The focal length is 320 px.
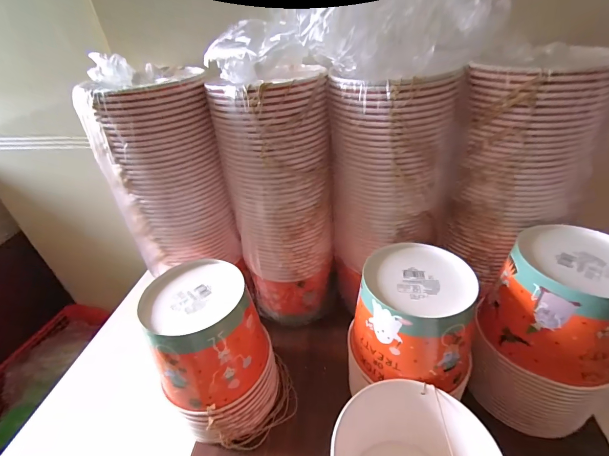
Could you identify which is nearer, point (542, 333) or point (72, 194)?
point (542, 333)

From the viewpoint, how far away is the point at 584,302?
32.8 cm

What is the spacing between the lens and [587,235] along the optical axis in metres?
0.39

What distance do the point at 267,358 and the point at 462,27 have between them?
20.44 inches

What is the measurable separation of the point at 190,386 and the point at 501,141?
48.0cm

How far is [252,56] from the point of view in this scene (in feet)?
1.23

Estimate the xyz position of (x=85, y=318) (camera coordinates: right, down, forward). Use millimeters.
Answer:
(-696, 287, 1015)

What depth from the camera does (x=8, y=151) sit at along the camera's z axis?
88.0 cm

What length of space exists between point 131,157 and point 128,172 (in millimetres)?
40

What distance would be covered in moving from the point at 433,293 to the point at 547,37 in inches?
29.13

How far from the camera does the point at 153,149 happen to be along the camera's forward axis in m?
0.42

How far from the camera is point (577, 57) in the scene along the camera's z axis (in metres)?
0.38

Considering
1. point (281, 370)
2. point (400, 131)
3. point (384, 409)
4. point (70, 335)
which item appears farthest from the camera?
point (70, 335)

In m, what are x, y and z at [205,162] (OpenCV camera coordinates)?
(-0.145, -0.097, 0.471)

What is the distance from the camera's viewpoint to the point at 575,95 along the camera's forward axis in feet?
1.11

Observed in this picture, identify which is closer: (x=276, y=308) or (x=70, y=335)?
(x=276, y=308)

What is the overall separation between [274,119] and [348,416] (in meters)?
0.41

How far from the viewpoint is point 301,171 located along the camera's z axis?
0.44 m

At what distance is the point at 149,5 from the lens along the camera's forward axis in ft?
1.87

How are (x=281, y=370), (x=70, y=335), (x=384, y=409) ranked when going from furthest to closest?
(x=70, y=335)
(x=281, y=370)
(x=384, y=409)

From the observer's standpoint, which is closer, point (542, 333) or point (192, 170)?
point (542, 333)

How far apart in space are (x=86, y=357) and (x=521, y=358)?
0.71 metres

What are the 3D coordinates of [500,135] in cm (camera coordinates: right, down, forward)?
(23.3, -11.0, 38.0)
